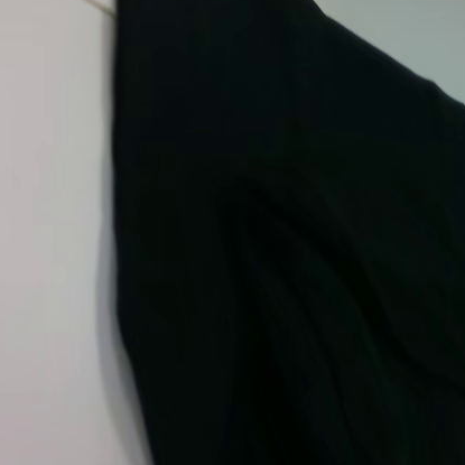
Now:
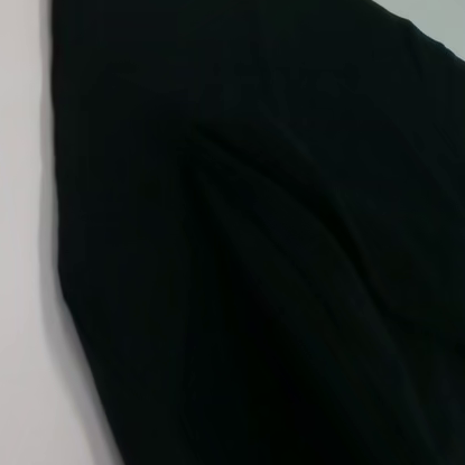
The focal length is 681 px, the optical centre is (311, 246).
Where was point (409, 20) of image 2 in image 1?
[432, 81]
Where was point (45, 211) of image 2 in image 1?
[104, 259]
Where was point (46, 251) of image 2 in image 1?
[104, 297]
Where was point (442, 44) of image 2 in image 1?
[462, 103]
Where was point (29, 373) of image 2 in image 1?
[88, 412]
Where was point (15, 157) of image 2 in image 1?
[79, 209]
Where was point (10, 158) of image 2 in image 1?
[75, 210]
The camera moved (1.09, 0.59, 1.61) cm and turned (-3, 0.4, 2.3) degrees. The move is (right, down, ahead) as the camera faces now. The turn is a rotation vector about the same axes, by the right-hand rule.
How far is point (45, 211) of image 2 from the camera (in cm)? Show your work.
In image 1: (104, 259)
Lens distortion: small
Corrected for the turn = (104, 259) rotated by (3, -0.4, -2.3) degrees = (99, 232)
Disparity in x = 99 - 45 = 54 px
Pixels from centre = 99 - 311 = -212 px
Depth = (focal length · move right - pixels from centre · move ahead) / disparity = (681 · 1.09 - (-212) · 1.61) / 54 = (742.29 - (-341.32)) / 54 = 1083.61 / 54 = 20.1 cm
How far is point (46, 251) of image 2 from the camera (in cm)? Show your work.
In image 1: (104, 297)
Lens distortion: small
Corrected for the turn = (104, 297) rotated by (3, -0.4, -2.3) degrees = (101, 270)
Disparity in x = 101 - 46 = 55 px
Pixels from centre = 101 - 311 = -210 px
Depth = (focal length · move right - pixels from centre · move ahead) / disparity = (681 · 1.09 - (-210) · 1.61) / 55 = (742.29 - (-338.1)) / 55 = 1080.39 / 55 = 19.6 cm
